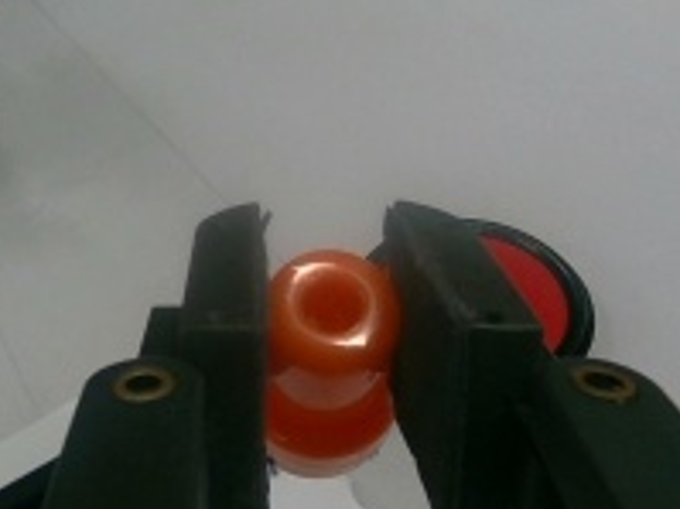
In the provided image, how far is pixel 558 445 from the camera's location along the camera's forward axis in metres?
0.07

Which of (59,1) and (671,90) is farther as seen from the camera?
(59,1)

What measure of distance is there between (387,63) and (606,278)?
146mm

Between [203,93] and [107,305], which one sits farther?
[203,93]

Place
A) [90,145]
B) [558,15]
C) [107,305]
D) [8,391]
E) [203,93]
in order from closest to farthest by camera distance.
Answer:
[8,391], [107,305], [90,145], [203,93], [558,15]

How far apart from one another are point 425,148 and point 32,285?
155 mm

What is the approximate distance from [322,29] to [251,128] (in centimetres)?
8.4

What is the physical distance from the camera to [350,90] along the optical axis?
32.3 centimetres

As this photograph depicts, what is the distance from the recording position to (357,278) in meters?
0.09

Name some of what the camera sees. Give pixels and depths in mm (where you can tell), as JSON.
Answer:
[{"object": "orange spool", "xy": [329, 356], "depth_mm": 90}, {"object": "disc", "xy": [538, 285]}]

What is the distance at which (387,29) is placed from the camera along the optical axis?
0.36 m

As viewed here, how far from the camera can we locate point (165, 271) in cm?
25.2

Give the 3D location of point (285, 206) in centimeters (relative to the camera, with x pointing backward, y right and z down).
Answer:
(-27.2, -2.1, -1.8)

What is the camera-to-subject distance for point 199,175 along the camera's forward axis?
28.7cm

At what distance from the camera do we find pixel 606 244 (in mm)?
253

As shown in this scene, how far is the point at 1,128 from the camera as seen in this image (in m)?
0.32

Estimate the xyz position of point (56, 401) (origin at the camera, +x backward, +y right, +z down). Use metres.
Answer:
(-0.216, -0.085, 0.044)

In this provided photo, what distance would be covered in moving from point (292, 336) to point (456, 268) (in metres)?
0.02
